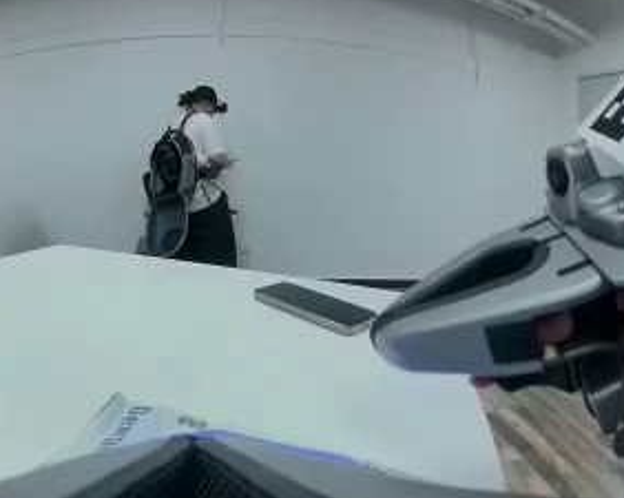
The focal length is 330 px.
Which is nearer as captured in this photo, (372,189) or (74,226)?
(74,226)

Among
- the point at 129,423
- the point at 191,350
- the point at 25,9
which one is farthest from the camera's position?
the point at 25,9

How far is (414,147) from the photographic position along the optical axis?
3157 millimetres

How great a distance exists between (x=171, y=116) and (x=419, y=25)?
2.457 metres

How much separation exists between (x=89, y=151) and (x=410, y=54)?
116.72 inches

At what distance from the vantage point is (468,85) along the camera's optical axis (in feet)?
10.717

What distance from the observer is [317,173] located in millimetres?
2903

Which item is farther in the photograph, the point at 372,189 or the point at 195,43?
the point at 372,189

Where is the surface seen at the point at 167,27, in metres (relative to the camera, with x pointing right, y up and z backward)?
(-1.032, 1.849, -2.297)

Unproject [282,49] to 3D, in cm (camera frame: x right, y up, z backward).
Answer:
(-15.7, 165.7, -263.7)

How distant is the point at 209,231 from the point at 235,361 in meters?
1.832

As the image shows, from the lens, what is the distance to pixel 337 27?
2759 mm

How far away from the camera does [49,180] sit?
215.1cm

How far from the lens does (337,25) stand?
275.6cm

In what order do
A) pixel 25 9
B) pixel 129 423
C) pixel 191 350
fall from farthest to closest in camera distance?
pixel 25 9
pixel 191 350
pixel 129 423

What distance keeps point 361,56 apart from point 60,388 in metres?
3.282

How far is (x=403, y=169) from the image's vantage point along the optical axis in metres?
3.156

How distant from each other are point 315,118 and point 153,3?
165.5 cm

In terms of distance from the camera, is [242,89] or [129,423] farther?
[242,89]

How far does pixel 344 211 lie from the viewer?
3042 millimetres

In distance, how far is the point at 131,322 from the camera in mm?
346

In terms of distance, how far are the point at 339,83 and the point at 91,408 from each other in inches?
121.58

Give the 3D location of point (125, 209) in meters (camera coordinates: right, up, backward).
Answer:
(-1.491, 0.358, -2.421)
